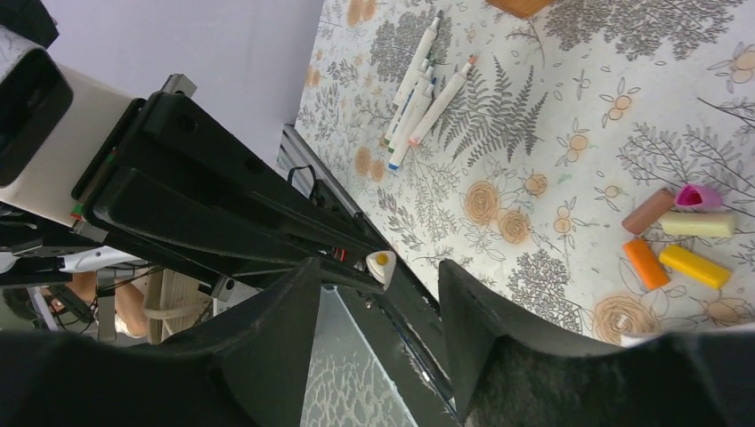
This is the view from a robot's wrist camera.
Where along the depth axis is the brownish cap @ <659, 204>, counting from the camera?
From where the picture was taken, the brownish cap @ <659, 204> is about 22.6 cm away.
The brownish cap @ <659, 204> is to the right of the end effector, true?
Yep
